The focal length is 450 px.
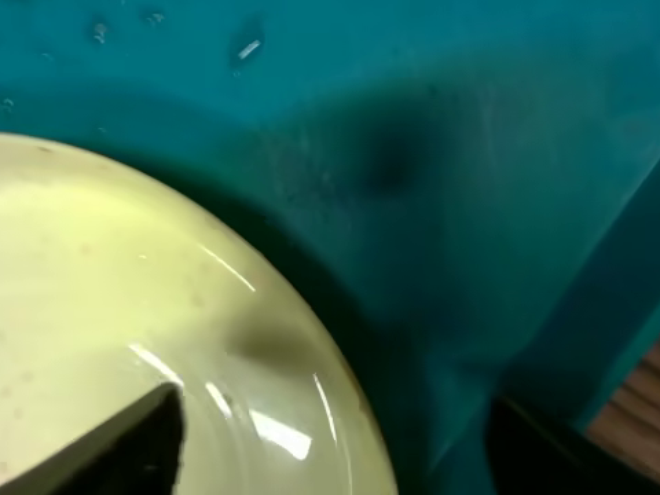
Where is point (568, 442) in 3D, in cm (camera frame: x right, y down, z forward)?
(3.6, 3.0, 6.7)

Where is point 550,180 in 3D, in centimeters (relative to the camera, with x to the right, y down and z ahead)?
(4.9, -1.5, 9.9)

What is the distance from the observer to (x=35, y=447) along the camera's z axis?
0.12 metres

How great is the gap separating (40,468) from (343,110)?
8.6 centimetres

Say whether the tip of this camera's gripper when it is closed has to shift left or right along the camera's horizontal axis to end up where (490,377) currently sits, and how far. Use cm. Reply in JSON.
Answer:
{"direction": "right", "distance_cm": 3.9}

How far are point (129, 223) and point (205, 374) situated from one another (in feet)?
0.13

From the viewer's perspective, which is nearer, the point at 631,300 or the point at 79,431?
the point at 631,300

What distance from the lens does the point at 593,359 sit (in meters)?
0.10

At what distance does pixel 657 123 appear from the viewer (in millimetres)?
94

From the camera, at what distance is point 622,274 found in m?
0.09

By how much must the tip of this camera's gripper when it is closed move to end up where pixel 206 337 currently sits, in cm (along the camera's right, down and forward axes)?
(-2.9, -1.4, 0.9)

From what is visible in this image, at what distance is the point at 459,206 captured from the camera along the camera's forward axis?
10.3 cm

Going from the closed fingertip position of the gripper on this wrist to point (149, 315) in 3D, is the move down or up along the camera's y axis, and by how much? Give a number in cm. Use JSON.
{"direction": "up", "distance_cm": 1.9}

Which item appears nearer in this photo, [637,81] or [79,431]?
[637,81]

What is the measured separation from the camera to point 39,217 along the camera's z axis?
0.337ft

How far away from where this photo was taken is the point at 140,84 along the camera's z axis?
4.25 inches

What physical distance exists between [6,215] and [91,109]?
0.03 m

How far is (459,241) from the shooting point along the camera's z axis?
104 millimetres

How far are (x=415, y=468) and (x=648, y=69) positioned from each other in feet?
0.35

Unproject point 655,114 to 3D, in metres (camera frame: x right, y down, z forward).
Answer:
(0.069, -0.028, 0.094)

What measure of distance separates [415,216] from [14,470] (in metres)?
0.13

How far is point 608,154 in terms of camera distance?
3.79 inches

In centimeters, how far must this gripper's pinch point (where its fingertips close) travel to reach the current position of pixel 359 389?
0.9
